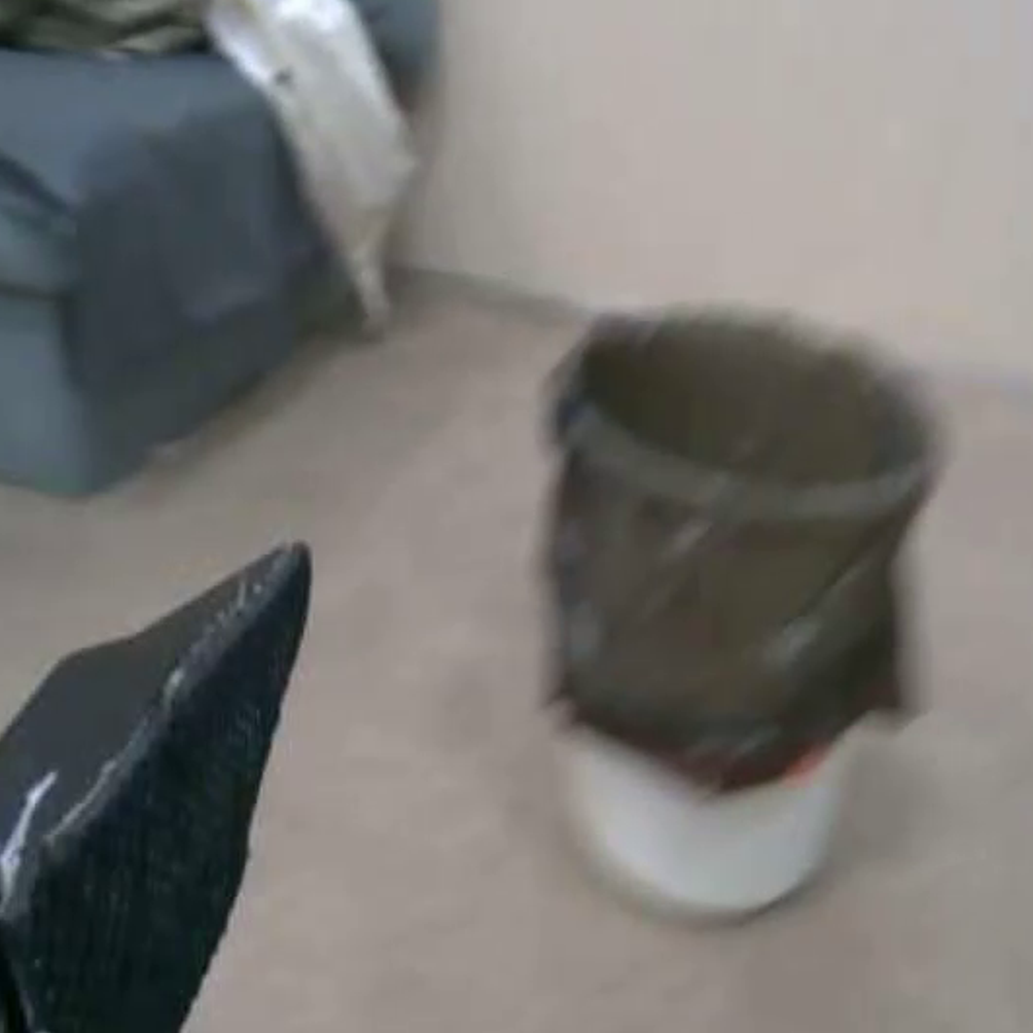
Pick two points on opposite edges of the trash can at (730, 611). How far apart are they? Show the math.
Actual size ~ 22.4 cm
Edge pixels: (554, 608), (908, 616)
Size in pixels = sqrt((908 - 554)**2 + (616 - 608)**2) = 354 px
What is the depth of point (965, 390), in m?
1.474
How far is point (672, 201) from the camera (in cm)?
149.8
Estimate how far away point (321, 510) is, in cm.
99.7
